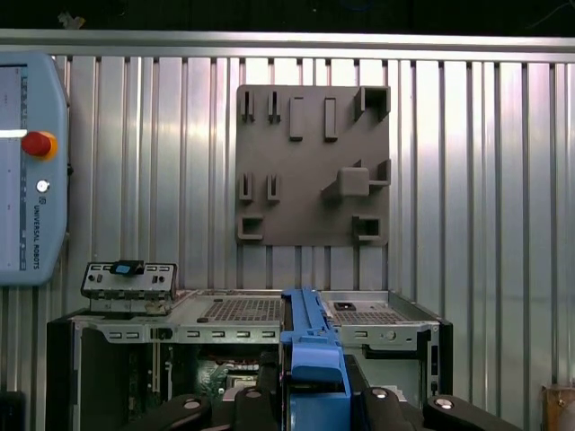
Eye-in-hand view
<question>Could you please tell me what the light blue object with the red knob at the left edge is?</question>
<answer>It is a Universal Robots teach pendant.</answer>
<question>Which would the camera see as farther away: the spot at x=92, y=362 or the pendant at x=28, y=180? Answer in a sentence.</question>
<answer>Between the spot at x=92, y=362 and the pendant at x=28, y=180, the more distant from the lens is the pendant at x=28, y=180.</answer>
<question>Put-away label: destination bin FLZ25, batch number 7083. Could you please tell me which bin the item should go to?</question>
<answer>Bin FLZ25</answer>
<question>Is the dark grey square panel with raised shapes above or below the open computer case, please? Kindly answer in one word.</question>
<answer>Above</answer>
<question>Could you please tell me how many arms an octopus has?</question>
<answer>An octopus has eight arms.</answer>
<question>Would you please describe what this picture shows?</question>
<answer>A robot's gripper with a blue part in the middle is in front of an open computer case, with a grey panel on a corrugated metal wall behind it and a robot teach pendant at the left.</answer>
<question>Is the spot at x=363, y=311 at a shallower depth than the spot at x=207, y=34? Write 1 for yes and 0 for no.</question>
<answer>1</answer>
